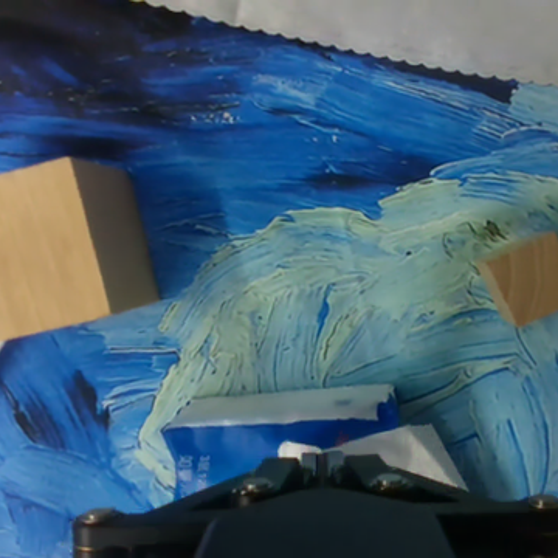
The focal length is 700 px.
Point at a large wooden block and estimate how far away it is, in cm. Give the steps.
Location: (36, 227)
Endpoints: (21, 169), (59, 325)
Span in the image = √((59 − 21)² + (325 − 169)²) = 161 px
Actual span ≈ 5.8 cm
Distance from the camera = focal length × actual span / span in the image = 700 × 5.8 / 161 = 25.2 cm
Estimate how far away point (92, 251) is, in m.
0.255
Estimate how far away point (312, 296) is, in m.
0.311
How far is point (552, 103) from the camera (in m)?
0.304
